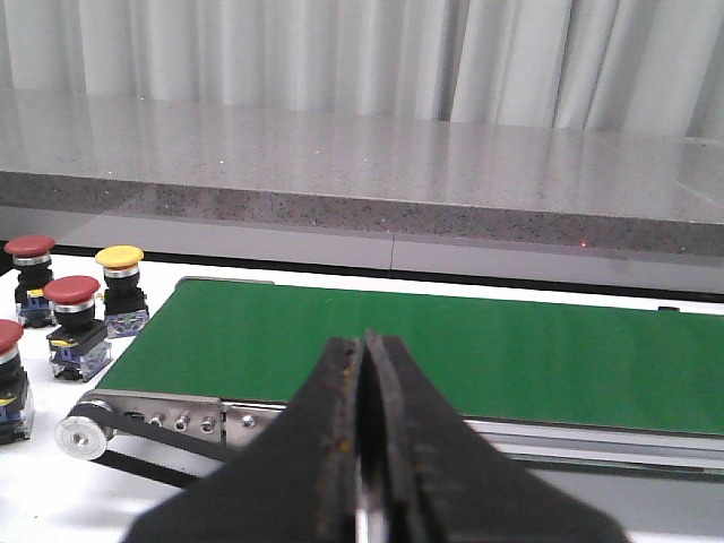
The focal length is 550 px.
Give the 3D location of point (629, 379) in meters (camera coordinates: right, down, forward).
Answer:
(0.169, 0.084, 0.354)

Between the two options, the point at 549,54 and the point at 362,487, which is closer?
the point at 362,487

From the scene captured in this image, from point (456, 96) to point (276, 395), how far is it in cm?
98.6

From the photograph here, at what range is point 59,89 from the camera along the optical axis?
1195 mm

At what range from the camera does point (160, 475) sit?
304mm

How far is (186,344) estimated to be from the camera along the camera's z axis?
36.5 cm

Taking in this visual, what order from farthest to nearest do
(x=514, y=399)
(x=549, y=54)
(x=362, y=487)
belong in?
(x=549, y=54) > (x=514, y=399) > (x=362, y=487)

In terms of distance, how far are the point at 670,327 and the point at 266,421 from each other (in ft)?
1.008

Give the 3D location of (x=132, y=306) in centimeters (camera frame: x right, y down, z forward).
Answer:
(-20.2, 5.2, 49.1)

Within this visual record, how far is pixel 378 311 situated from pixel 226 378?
5.20 inches

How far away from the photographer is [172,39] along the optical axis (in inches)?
43.75

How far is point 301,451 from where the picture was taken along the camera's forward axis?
0.238 feet

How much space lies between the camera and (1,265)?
0.661 m

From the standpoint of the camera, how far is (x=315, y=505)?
60 millimetres

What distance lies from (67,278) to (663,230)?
0.572 m

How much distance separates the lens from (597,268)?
0.628 metres

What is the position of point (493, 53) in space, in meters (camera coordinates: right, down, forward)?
(0.275, -0.405, 1.172)

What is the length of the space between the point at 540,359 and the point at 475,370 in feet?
0.160

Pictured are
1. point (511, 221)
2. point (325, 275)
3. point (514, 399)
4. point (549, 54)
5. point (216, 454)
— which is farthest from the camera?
point (549, 54)

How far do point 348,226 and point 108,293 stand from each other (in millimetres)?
253

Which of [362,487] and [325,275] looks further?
[325,275]

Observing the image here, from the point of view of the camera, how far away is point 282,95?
116.9 centimetres
